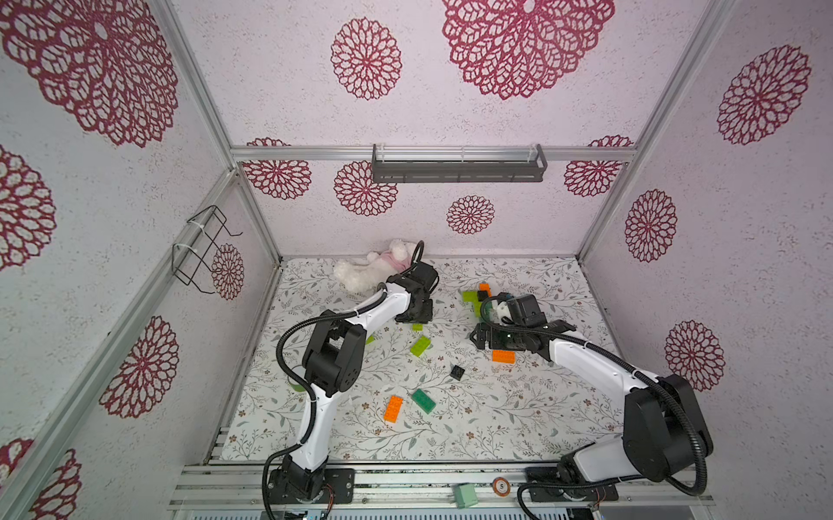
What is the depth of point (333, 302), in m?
1.106
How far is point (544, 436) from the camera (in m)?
0.832
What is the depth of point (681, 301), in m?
0.830
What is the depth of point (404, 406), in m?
0.880
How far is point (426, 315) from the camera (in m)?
0.900
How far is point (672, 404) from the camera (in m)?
0.479
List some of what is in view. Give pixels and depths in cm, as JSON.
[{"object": "orange lego brick", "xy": [391, 412], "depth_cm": 85.6}, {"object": "dark green lego brick", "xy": [425, 403], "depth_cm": 87.1}, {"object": "black lego block", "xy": [457, 372], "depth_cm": 92.2}]
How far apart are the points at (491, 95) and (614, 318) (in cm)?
82.3
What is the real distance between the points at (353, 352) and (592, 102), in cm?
89.0
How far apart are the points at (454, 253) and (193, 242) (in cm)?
85.0
